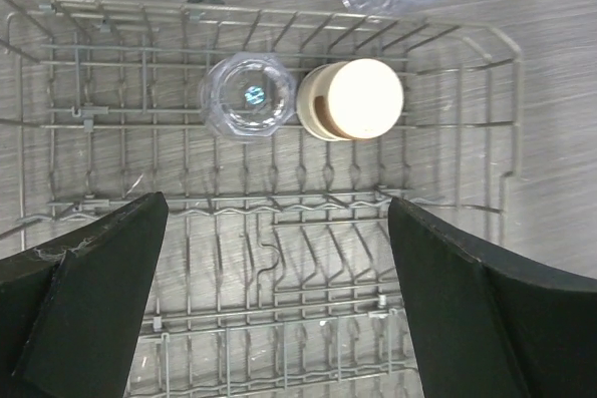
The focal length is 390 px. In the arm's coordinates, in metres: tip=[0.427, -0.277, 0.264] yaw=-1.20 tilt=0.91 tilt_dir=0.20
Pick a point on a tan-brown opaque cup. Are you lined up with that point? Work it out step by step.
Tan-brown opaque cup: pixel (349, 101)
Spot straight below the gripper: (225, 177)
Error right in the image ≈ 0.091 m
Error up in the image ≈ 0.065 m
Image right, in the arm's axes = (cos(yaw), sin(yaw)) = (cos(-1.20), sin(-1.20)) = (0.362, -0.932)
Image up, in the arm's axes = (-sin(yaw), cos(yaw)) = (0.932, 0.362)
Move = error right × image right + error up × image up = 0.091 × (0.362, -0.932) + 0.065 × (0.932, 0.362) = (0.094, -0.061) m
Target = tip + move = (0.427, -0.277) + (0.094, -0.061) = (0.521, -0.338) m
Distance to move = √(0.094² + (-0.061)²) = 0.112 m
Lined up (within 0.02 m)? 0.112 ≥ 0.02, so no
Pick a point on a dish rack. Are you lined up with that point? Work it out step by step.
Dish rack: pixel (274, 298)
Spot straight below the gripper: (225, 177)
Error right in the image ≈ 0.051 m
Error up in the image ≈ -0.125 m
Image right, in the arm's axes = (cos(yaw), sin(yaw)) = (cos(-1.20), sin(-1.20)) = (0.362, -0.932)
Image up, in the arm's axes = (-sin(yaw), cos(yaw)) = (0.932, 0.362)
Move = error right × image right + error up × image up = 0.051 × (0.362, -0.932) + (-0.125) × (0.932, 0.362) = (-0.098, -0.093) m
Target = tip + move = (0.427, -0.277) + (-0.098, -0.093) = (0.329, -0.370) m
Distance to move = √((-0.098)² + (-0.093)²) = 0.135 m
Lined up (within 0.02 m)? 0.135 ≥ 0.02, so no
